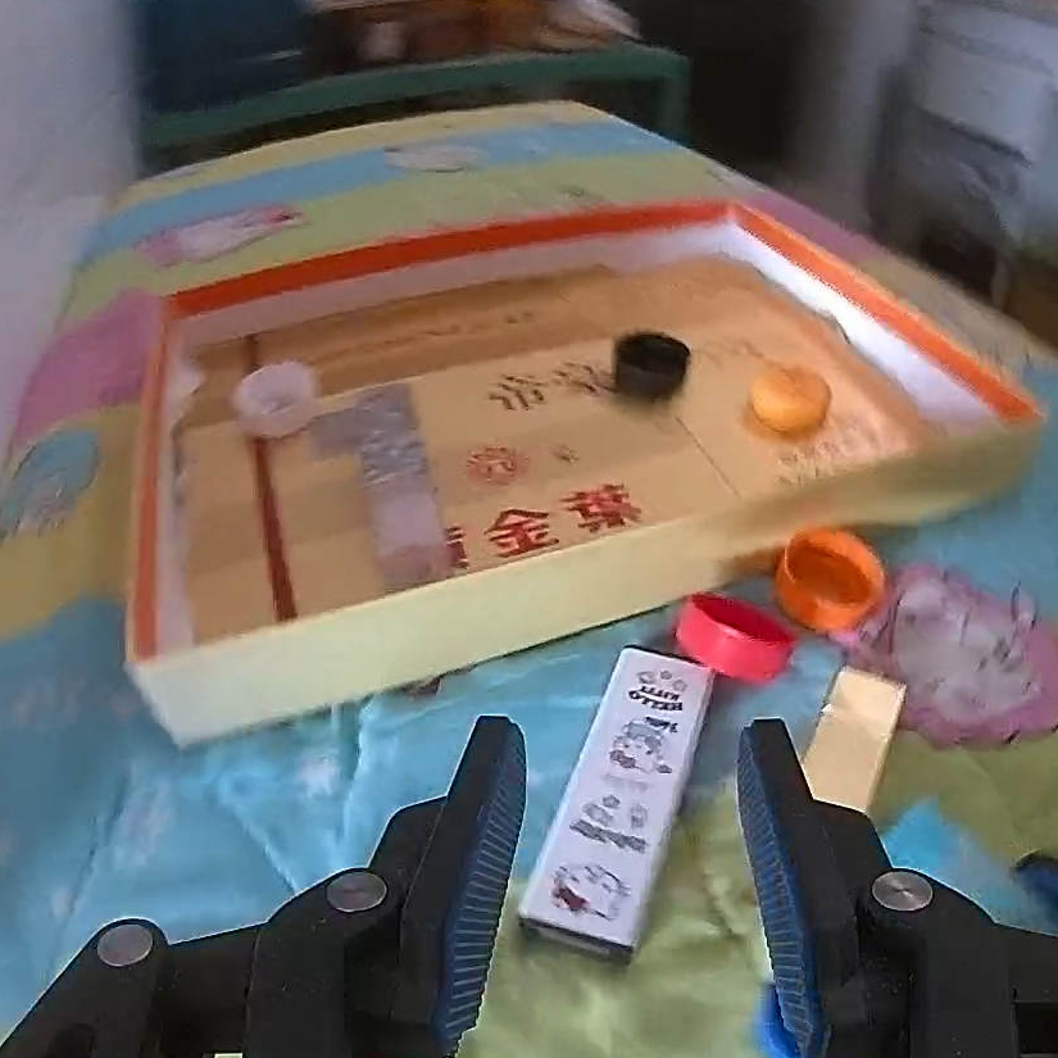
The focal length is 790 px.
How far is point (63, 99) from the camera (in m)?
0.42
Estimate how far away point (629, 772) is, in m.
0.17
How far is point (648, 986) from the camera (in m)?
0.14
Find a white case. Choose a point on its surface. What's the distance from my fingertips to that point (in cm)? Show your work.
Where the fingertips would meet: at (636, 742), depth ≈ 13.1 cm
White case: at (620, 797), depth ≈ 16.9 cm
Ahead = object depth - fingertip depth = 16.9 - 13.1 = 3.8 cm
Right of the fingertips ≈ -0.4 cm
Down from the fingertips ≈ 2.3 cm
Distance = √(ahead² + right² + down²) = √(3.8² + (-0.4)² + 2.3²) = 4.5 cm
